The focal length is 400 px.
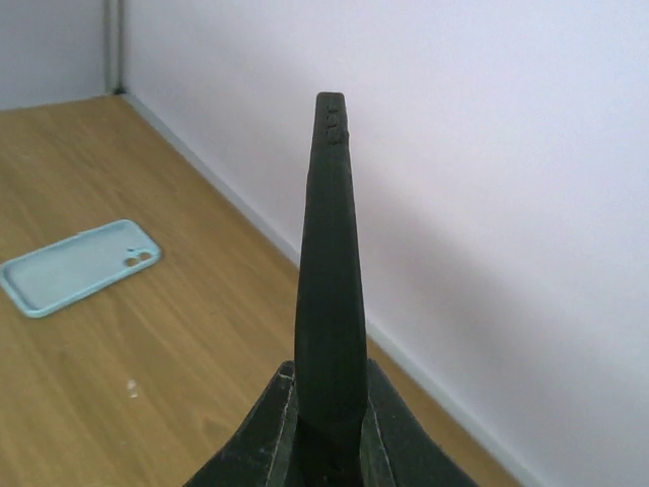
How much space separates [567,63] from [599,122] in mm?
53

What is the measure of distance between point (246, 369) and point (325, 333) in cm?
40.4

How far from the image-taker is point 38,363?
37.4cm

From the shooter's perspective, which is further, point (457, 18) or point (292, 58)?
point (292, 58)

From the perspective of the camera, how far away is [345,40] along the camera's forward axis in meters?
0.416

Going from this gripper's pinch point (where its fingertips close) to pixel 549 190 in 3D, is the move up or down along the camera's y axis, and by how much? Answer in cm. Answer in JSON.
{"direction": "up", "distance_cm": 8.2}

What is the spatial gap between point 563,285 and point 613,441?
0.188 meters

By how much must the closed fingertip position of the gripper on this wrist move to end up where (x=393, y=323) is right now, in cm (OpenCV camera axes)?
(9.2, 7.3, 44.3)

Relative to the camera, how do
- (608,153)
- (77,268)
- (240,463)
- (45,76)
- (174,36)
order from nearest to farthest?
1. (240,463)
2. (608,153)
3. (77,268)
4. (174,36)
5. (45,76)

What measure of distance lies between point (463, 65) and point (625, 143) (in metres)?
0.145

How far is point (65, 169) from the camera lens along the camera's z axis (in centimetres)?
53.8

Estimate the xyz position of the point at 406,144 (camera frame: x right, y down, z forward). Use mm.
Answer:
(85, -107, 421)

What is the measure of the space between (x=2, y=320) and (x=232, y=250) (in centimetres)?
25.9

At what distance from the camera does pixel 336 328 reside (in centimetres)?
7.1

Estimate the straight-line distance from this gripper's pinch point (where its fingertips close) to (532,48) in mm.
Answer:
338

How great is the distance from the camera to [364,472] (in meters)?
0.053

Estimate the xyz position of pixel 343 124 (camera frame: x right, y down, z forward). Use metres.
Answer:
(0.006, -0.042, 0.136)

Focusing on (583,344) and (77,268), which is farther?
(77,268)

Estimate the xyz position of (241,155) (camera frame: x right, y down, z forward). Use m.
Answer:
(-0.126, -0.134, 0.594)

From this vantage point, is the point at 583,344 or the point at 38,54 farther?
the point at 38,54

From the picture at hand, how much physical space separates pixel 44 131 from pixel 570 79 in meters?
0.657

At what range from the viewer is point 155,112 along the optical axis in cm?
69.1

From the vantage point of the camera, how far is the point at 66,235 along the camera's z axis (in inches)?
18.59

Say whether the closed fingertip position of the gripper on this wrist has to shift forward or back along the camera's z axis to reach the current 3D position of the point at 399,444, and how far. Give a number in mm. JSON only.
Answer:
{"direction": "back", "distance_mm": 37}

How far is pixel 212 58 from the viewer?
55.1 cm

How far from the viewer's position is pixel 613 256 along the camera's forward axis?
0.344 m

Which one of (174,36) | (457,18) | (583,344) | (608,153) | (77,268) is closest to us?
(608,153)
